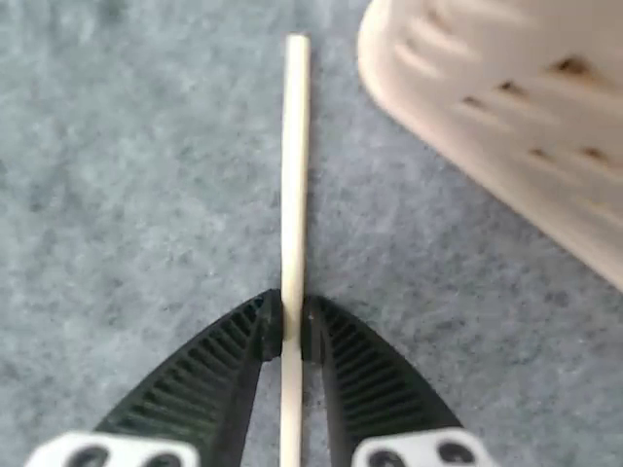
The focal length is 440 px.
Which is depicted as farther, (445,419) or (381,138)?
(381,138)

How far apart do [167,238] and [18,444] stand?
0.077m

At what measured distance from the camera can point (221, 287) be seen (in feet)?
0.390

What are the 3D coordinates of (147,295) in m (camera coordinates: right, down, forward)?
(-0.047, 0.017, 0.119)

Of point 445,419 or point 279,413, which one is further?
point 279,413

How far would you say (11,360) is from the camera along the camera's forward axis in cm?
12.2

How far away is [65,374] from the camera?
0.401 feet

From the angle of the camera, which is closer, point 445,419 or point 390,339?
point 445,419

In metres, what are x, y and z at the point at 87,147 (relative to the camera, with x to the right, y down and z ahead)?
(-0.060, -0.022, 0.113)

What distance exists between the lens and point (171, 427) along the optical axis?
0.081 metres

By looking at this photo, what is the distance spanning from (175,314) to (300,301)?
0.112 ft

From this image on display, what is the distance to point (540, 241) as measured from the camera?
117 millimetres

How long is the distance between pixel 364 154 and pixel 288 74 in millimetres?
27

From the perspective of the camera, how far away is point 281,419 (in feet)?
0.405

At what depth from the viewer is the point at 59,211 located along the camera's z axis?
115 millimetres

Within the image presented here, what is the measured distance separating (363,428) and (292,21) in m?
0.093

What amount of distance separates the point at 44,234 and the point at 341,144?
0.082 meters

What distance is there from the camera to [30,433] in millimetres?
125

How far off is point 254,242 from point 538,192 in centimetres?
7.2

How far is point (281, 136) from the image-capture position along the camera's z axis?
0.112m

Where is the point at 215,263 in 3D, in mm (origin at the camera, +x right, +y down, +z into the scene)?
(-28, 8, 118)
